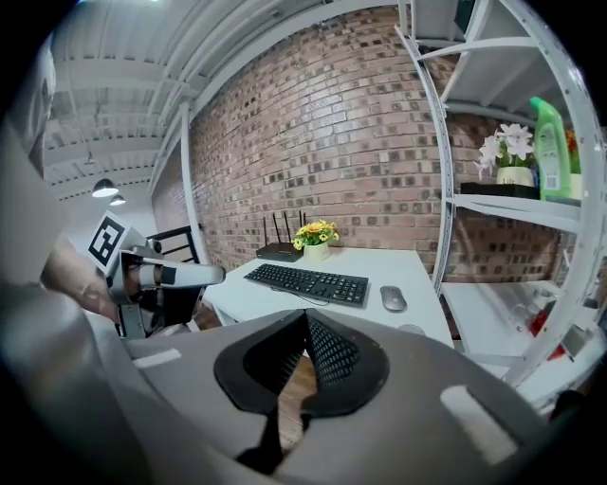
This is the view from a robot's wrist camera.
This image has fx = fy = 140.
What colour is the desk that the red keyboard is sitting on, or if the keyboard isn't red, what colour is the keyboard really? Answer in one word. Black
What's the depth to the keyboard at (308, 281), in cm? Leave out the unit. 43.8
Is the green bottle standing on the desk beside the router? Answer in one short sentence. No, the green bottle is on the shelf to the right.
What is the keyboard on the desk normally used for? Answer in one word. Typing
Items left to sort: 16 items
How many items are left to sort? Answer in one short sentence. There are 16 items left to sort.
